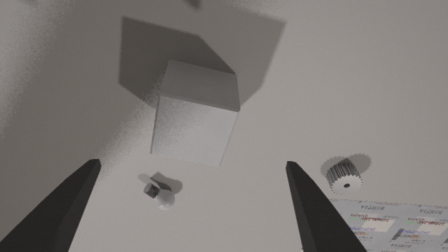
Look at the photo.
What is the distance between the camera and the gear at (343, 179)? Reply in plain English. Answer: The gear at (343, 179) sits 0.280 m from the camera.
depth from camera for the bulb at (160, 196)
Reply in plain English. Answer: The z-distance from the camera to the bulb at (160, 196) is 0.294 m.
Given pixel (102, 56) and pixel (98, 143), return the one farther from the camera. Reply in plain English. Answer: Of pixel (102, 56) and pixel (98, 143), the camera is farther from pixel (98, 143).
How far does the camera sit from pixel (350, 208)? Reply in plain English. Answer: By my estimate, pixel (350, 208) is 0.334 m from the camera.
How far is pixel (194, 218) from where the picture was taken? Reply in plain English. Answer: The estimated depth of pixel (194, 218) from the camera is 0.342 m.
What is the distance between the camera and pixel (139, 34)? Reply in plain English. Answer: Along the camera's viewing axis, pixel (139, 34) is 0.210 m out.
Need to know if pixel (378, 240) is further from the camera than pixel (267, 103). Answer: yep
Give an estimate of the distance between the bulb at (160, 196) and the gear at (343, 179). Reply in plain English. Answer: The real-world distance between the bulb at (160, 196) and the gear at (343, 179) is approximately 0.184 m.
